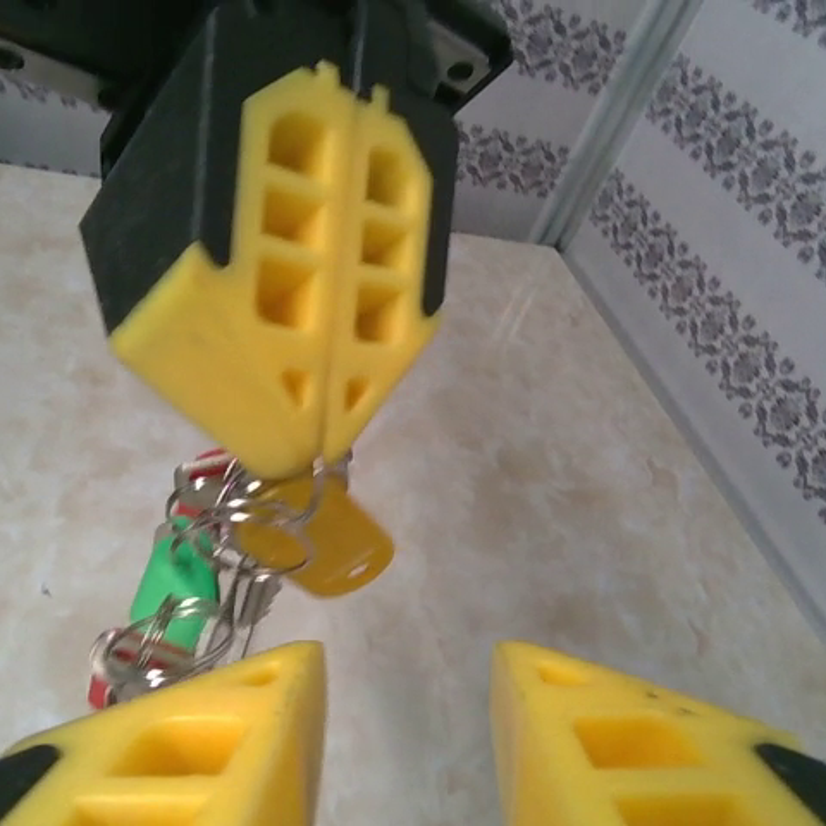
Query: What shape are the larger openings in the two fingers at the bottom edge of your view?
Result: They are roughly rectangular.
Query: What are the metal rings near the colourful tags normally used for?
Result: Holding keys together
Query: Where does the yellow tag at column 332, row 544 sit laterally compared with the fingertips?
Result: Left by 1.5 cm.
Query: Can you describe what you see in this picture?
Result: A black and yellow gripper has its tip at a bunch of metal rings with colourful tags, above a mottled beige surface near patterned walls, with two more yellow fingers in the foreground.
